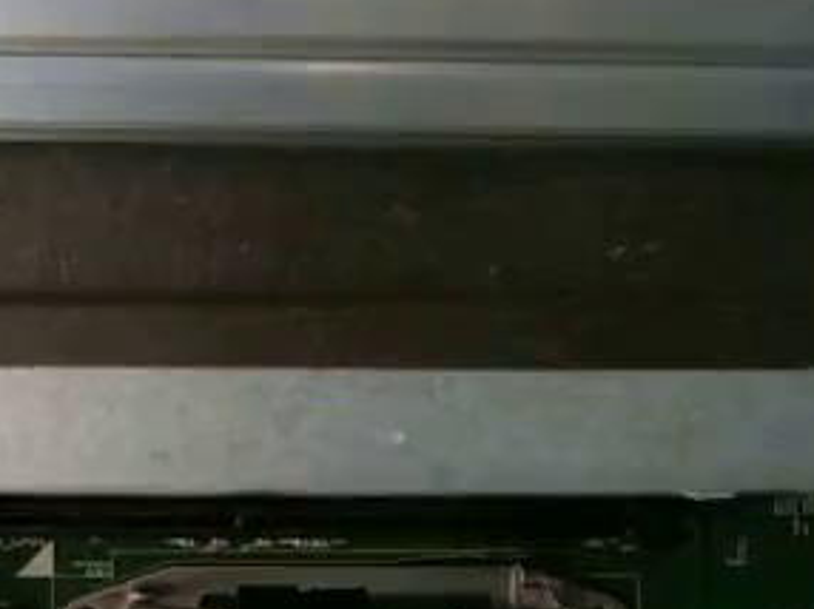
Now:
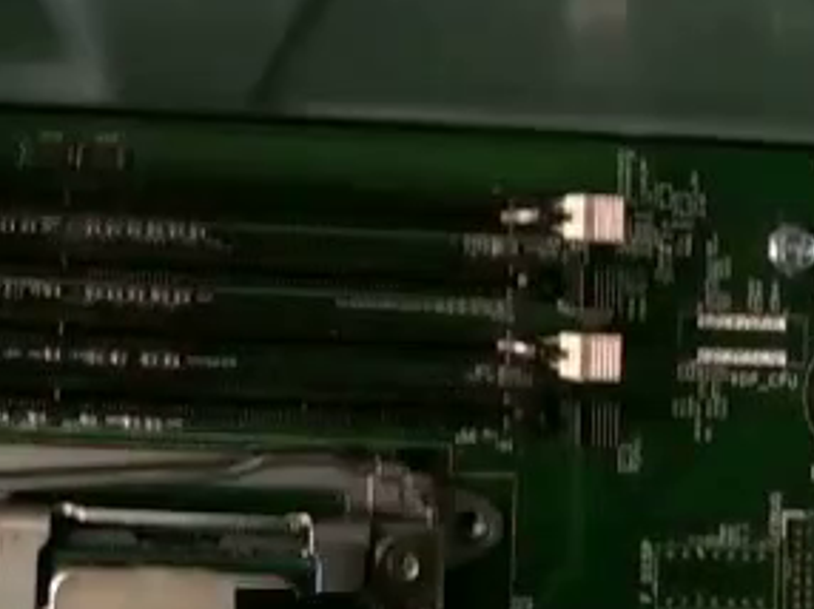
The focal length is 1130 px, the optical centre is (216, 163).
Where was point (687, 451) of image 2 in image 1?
[788, 545]
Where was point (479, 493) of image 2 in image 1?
[607, 591]
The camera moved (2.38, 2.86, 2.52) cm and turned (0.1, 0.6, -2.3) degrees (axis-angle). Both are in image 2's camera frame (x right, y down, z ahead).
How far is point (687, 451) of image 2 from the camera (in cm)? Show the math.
Match in image 1: (788, 545)
Lens distortion: small
Corrected for the turn = (788, 545) rotated by (-0.1, -0.6, 2.3) degrees = (758, 568)
Parallax in y = 568 - 451 = 117 px
Pixels from centre = 568 - 163 = 405 px
Depth = (focal length * move down - pixels from centre * move ahead) / parallax = (1130 * 2.86 - 405 * 2.52) / 117 = (3231.8 - 1020.6) / 117 = 2211.2 / 117 = 18.9 cm
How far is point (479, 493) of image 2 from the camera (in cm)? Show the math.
Match in image 1: (607, 591)
Lens distortion: small
Corrected for the turn = (607, 591) rotated by (-0.1, -0.6, 2.3) degrees = (577, 607)
Parallax in y = 607 - 493 = 114 px
Pixels from centre = 607 - 163 = 444 px
Depth = (focal length * move down - pixels from centre * move ahead) / parallax = (1130 * 2.86 - 444 * 2.52) / 114 = (3231.8 - 1118.88) / 114 = 2112.92 / 114 = 18.5 cm
